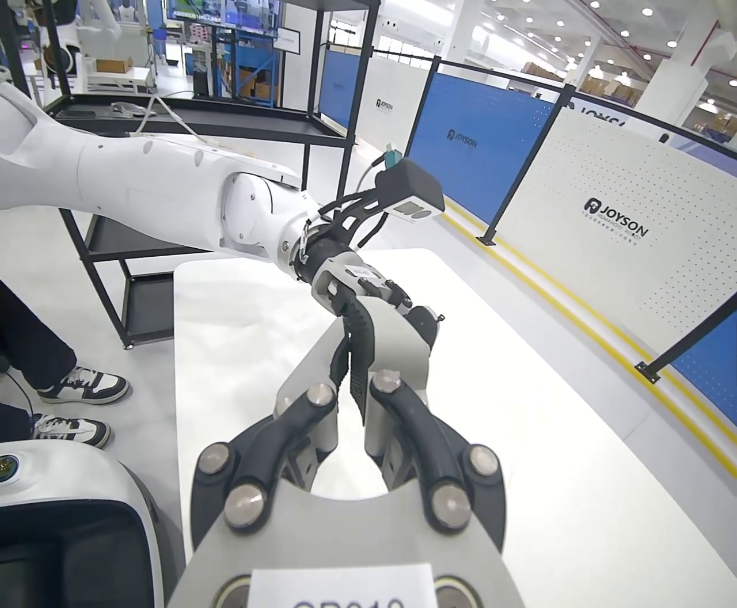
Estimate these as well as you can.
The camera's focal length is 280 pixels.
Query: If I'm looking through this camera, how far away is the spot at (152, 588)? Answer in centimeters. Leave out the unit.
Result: 38.7
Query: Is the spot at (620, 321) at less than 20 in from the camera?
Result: no
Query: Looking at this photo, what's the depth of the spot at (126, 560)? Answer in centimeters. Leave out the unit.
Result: 40.4
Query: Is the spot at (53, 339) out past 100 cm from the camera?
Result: no
